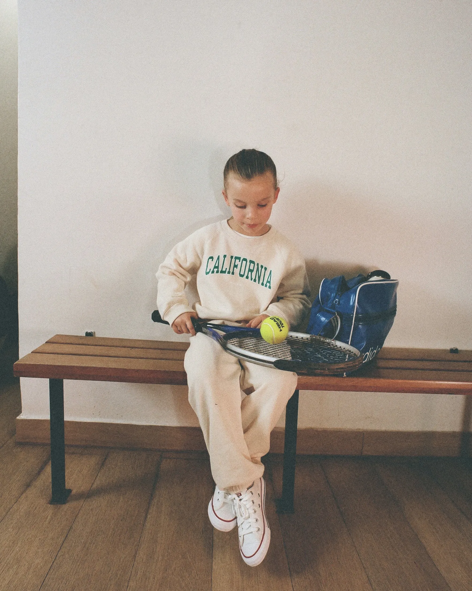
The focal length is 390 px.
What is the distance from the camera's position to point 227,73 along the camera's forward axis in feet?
5.03

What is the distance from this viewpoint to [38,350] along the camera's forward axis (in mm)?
1462

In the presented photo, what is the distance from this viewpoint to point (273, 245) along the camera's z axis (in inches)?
60.4

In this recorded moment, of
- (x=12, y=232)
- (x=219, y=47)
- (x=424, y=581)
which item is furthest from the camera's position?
(x=12, y=232)

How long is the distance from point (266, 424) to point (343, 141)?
1142 millimetres

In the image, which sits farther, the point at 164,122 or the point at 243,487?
the point at 164,122

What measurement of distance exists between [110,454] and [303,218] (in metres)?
1.31

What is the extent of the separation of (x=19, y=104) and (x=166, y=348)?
1.13 meters

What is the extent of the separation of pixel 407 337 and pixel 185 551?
4.03 feet

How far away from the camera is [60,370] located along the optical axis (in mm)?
1323

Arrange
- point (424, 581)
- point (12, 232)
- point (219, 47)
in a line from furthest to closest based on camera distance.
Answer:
point (12, 232) > point (219, 47) > point (424, 581)

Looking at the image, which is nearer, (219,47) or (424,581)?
(424,581)

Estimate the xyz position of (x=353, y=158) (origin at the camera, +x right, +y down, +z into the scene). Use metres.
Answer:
(0.48, -0.56, 1.61)

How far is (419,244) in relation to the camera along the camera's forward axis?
1691mm

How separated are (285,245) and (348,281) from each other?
0.94 feet

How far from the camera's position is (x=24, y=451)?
1.69 m

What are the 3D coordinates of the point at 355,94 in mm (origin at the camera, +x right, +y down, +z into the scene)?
(478, -800, 1563)

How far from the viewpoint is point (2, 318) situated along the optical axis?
2340 millimetres

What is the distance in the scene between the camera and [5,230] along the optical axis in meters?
2.69

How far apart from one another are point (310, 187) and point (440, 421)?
124cm

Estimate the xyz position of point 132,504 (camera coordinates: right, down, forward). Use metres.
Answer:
(-0.37, 0.75, 1.41)

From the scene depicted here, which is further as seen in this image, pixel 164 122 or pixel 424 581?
pixel 164 122

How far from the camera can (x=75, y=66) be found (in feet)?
5.05
